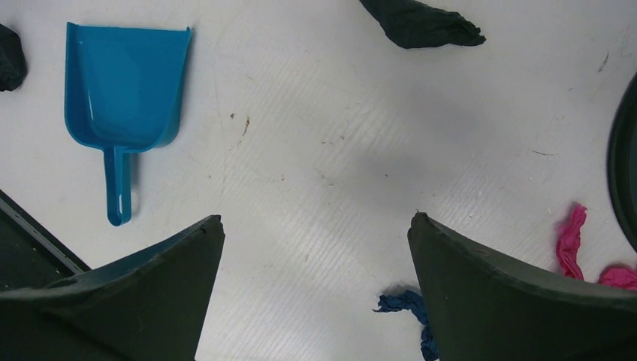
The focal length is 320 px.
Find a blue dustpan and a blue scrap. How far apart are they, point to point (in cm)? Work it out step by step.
Blue dustpan: at (125, 62), depth ≈ 30.4 cm
Blue scrap: at (408, 301), depth ≈ 25.7 cm
Offset across the image ≈ 32.7 cm
Depth offset = 30.4 − 25.7 = 4.7 cm
Distance = √(offset across the image² + depth offset²) = √(32.7² + 4.7²) = 33.0 cm
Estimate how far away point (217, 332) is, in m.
0.32
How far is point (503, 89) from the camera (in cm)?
23.2
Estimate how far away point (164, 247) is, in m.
0.10
